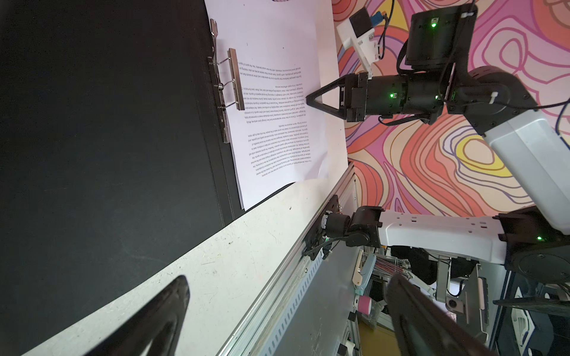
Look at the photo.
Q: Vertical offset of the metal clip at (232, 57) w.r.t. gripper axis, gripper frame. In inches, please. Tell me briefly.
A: A correction of 3.9 inches up.
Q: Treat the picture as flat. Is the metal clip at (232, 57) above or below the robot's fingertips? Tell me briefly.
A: In the picture, the metal clip at (232, 57) is above the robot's fingertips.
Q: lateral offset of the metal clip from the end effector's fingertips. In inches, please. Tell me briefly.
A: 2.5 inches left or so.
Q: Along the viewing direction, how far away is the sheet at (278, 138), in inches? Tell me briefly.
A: 14.5 inches.
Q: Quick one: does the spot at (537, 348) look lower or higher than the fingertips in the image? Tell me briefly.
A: The spot at (537, 348) is lower in the image.
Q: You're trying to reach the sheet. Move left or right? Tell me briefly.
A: Left, as far as I can tell.
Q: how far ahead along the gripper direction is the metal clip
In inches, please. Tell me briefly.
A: Still 8.8 inches.
